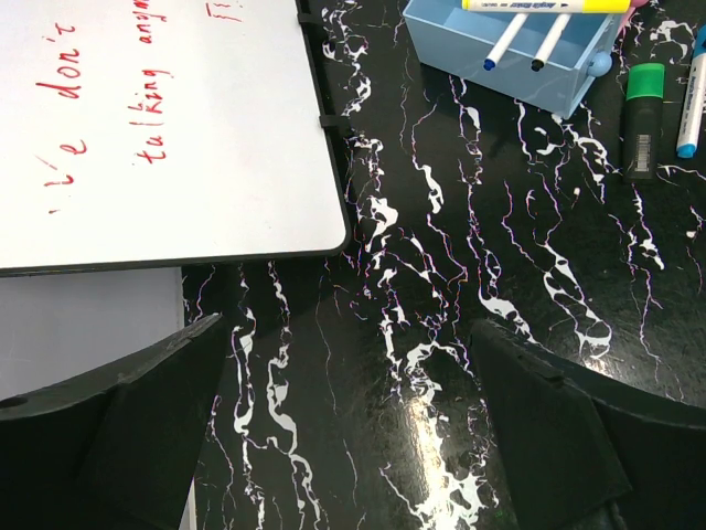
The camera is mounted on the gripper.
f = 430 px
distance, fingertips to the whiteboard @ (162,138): 12 inches
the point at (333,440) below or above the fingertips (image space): below
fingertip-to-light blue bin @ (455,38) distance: 13 inches
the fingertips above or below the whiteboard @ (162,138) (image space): below
